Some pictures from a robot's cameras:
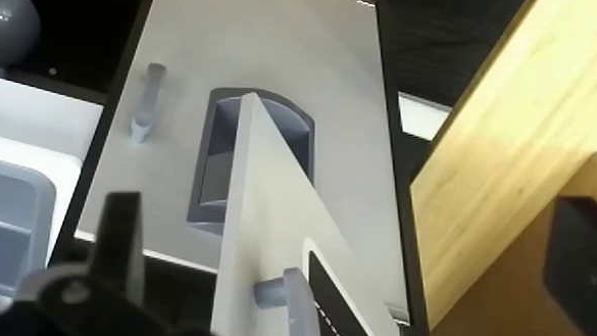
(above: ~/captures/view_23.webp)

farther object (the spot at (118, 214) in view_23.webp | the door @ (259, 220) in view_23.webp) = The door @ (259, 220) in view_23.webp.
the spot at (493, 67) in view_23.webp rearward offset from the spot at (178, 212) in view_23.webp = 13.5 centimetres.
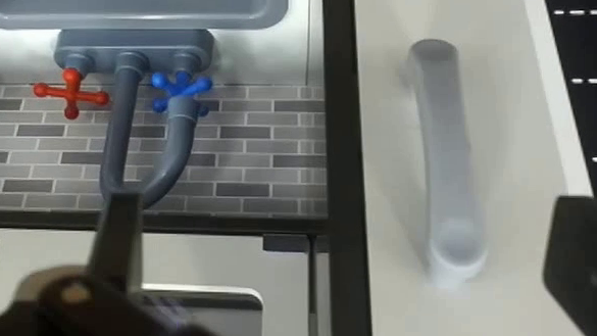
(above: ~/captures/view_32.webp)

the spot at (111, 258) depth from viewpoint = 12.5 centimetres.
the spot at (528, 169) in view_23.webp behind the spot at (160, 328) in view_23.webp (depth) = 73.3 centimetres.
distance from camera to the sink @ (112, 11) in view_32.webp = 57.9 centimetres.
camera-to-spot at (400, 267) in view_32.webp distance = 27.1 centimetres.
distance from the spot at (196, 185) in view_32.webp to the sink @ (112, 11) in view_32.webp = 15.4 centimetres.
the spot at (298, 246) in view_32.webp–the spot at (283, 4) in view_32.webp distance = 21.1 centimetres.
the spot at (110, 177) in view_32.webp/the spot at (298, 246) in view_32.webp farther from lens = The spot at (110, 177) in view_32.webp.
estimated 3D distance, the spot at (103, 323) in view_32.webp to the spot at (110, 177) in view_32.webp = 43.5 centimetres.
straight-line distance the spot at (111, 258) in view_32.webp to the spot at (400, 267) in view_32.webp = 16.2 centimetres.
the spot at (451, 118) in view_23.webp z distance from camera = 80.7 centimetres.
